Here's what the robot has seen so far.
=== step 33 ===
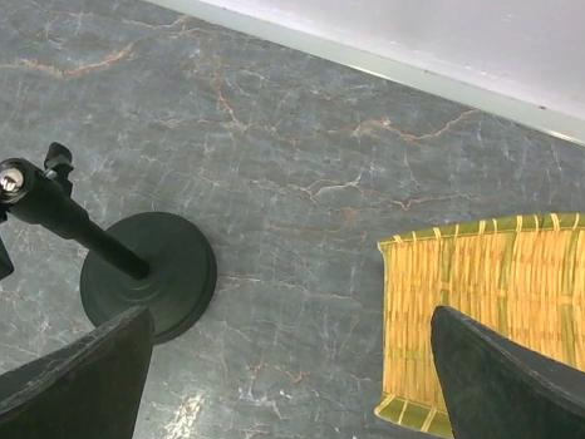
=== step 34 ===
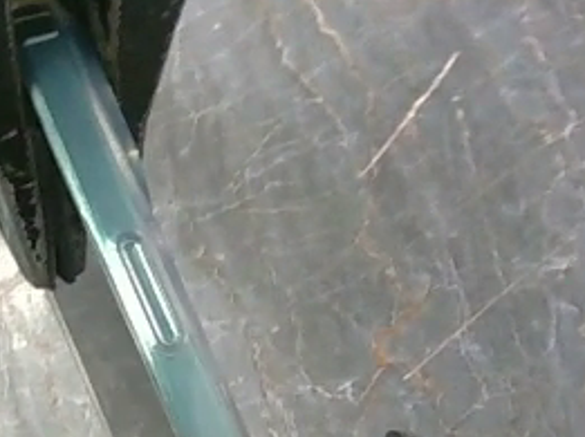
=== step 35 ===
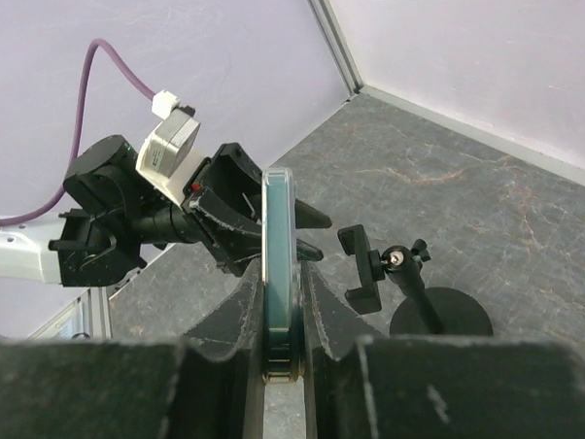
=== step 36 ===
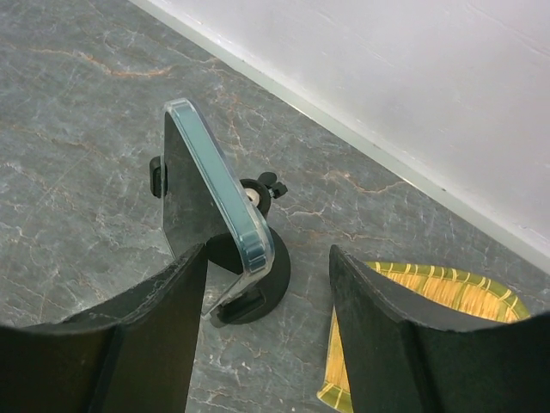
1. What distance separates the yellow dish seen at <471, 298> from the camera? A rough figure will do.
351 mm
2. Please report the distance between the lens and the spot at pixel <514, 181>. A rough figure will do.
380 mm
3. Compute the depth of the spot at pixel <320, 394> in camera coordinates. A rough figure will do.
288 mm
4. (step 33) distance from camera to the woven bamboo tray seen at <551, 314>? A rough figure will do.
343 mm
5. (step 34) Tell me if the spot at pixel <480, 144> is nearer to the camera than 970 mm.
yes
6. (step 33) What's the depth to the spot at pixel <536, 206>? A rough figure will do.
386 mm
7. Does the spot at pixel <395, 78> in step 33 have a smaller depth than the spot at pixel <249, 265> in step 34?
no
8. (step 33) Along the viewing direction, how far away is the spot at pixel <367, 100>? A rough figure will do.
448 mm
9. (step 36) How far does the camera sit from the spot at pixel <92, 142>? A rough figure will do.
392 mm
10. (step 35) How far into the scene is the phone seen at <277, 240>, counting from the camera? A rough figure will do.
120 mm
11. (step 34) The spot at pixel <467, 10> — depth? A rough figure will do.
410 mm
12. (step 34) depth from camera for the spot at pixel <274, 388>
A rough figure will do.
364 mm
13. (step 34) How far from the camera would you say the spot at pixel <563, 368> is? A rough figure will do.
364 mm
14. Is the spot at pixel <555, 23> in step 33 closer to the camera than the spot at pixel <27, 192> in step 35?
yes
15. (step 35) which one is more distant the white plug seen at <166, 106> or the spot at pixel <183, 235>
the spot at pixel <183, 235>
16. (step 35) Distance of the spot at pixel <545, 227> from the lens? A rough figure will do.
456 mm
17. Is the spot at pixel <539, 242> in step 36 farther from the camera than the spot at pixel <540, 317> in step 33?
yes
